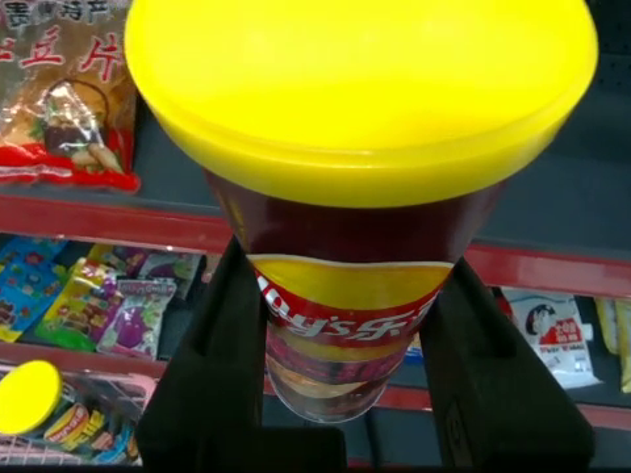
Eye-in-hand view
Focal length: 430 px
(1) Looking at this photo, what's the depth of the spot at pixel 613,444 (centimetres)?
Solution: 110.1 centimetres.
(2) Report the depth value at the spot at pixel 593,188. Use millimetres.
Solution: 463 millimetres.
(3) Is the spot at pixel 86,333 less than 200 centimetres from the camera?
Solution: Yes.
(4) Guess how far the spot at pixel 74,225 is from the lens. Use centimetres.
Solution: 40.1 centimetres.
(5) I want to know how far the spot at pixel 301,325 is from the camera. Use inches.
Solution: 3.3 inches.
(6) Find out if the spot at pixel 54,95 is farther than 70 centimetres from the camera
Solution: No.
